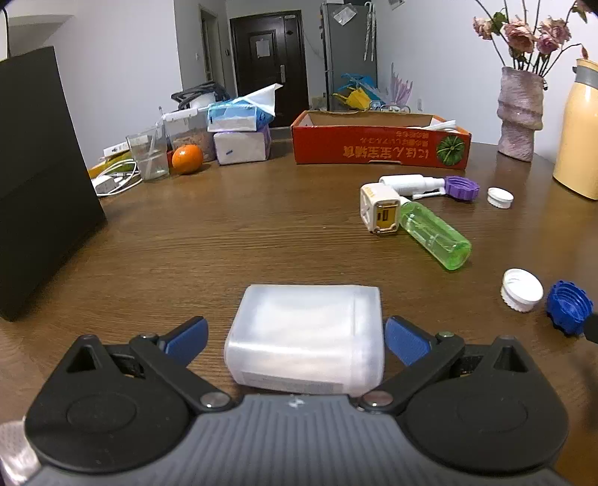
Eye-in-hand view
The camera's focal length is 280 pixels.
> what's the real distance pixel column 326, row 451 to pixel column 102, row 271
My estimate is 32.6 cm.
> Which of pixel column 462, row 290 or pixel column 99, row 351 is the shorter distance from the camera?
The closer one is pixel column 99, row 351.
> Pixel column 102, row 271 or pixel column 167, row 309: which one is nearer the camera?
Pixel column 167, row 309 is nearer the lens.
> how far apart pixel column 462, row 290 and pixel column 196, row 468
I'd say 23.3 cm.
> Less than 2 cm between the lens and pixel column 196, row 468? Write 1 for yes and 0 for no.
0
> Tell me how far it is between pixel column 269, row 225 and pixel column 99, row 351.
Approximately 25.6 cm.
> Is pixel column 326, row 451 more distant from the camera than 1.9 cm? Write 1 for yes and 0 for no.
1
